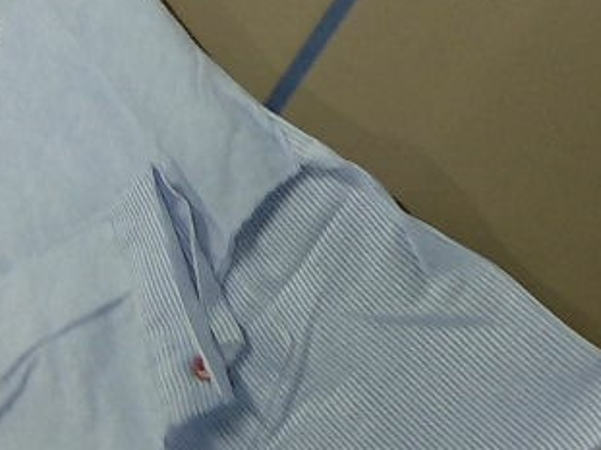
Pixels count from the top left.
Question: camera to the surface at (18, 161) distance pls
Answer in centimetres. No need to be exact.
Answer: 49

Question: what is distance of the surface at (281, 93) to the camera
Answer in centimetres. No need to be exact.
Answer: 42

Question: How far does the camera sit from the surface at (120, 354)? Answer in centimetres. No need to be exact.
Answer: 44

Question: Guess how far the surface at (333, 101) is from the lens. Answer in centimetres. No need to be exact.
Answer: 41

